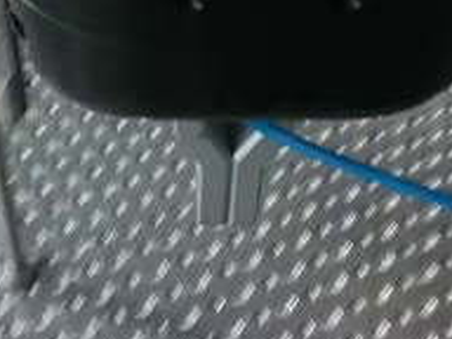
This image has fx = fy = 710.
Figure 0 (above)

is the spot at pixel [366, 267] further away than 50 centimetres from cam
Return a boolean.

false

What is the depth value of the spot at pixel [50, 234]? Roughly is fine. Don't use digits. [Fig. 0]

thirty-four centimetres

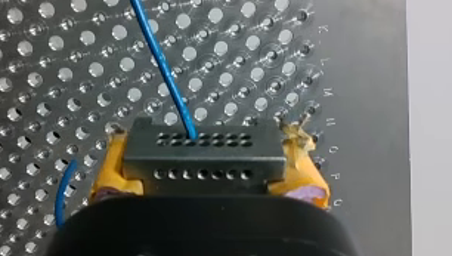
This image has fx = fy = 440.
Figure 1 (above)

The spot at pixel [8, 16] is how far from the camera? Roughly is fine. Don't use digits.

twenty-six centimetres

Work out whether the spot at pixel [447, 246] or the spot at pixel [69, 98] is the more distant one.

the spot at pixel [447, 246]

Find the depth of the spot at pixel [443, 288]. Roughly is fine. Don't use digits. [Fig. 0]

thirty-four centimetres

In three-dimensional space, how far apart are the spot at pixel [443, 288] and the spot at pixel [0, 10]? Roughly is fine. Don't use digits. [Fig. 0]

twenty-four centimetres

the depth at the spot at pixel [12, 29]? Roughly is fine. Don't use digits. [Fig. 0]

twenty-one centimetres

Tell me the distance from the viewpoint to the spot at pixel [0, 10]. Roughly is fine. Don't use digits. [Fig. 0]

twenty-one centimetres

